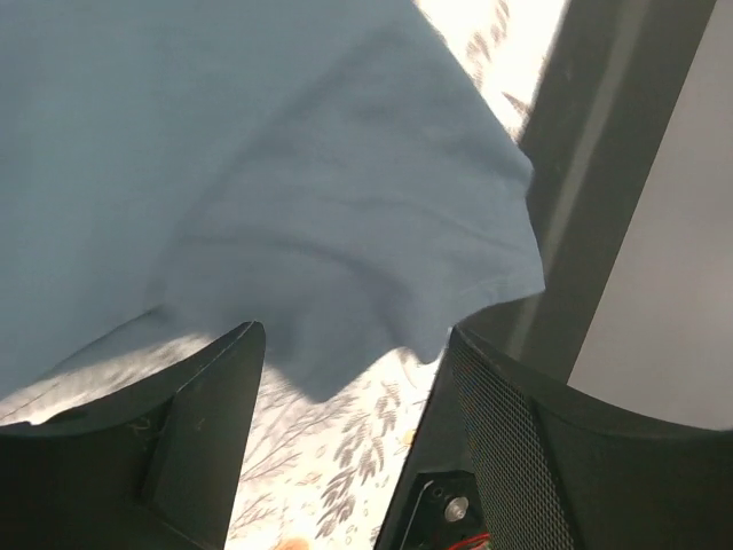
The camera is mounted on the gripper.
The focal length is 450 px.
In gripper-forward terms, how far away is the t-shirt at x=293, y=166 from the tips, in centimeters? No need to be exact. Number only. -> 9
am i left of the t-shirt at x=293, y=166
Return a boolean. -> False
